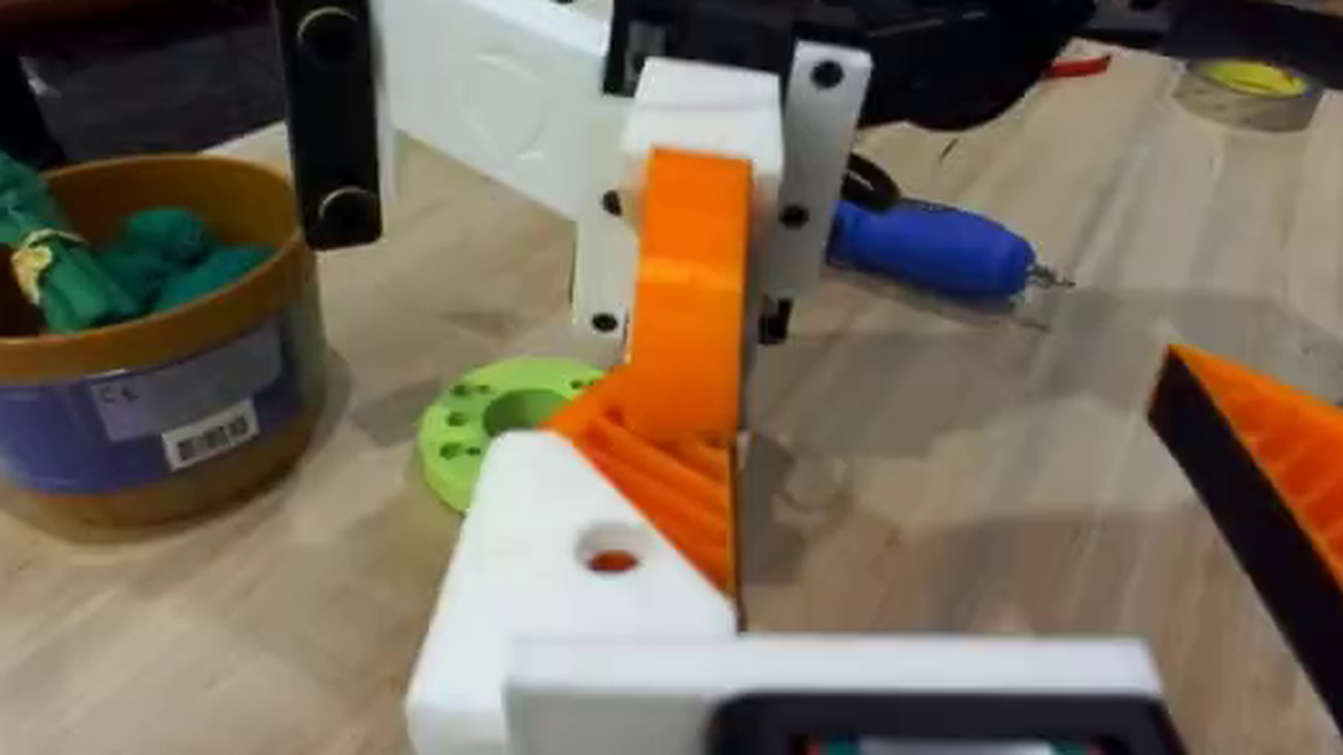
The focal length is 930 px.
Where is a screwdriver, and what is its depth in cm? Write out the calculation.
Pixel: (928, 245)
Edge pixels: (942, 296), (961, 211)
Apparent size = √((961 - 942)² + (296 - 211)²) = 87 px
Physical size ≈ 4.7 cm
Distance from the camera = focal length × physical size / apparent size = 930 × 4.7 / 87 = 50.2 cm
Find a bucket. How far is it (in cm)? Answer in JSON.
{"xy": [114, 355], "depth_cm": 30.5}
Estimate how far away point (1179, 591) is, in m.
0.359
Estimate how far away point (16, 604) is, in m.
0.328
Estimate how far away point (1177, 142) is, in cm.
72.5
